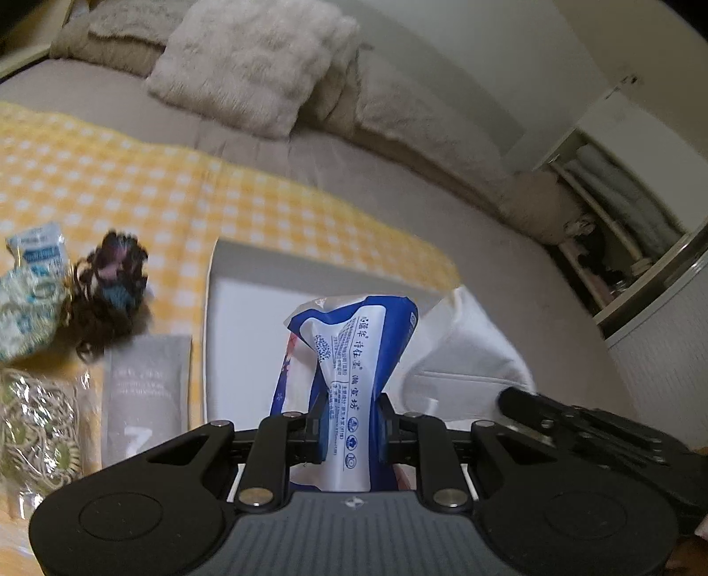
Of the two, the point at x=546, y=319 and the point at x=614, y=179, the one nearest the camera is the point at x=546, y=319.
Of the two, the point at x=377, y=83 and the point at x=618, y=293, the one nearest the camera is the point at x=377, y=83.
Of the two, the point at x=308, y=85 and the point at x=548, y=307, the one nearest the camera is the point at x=308, y=85.
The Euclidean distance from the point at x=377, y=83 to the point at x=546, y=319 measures 821 millimeters.
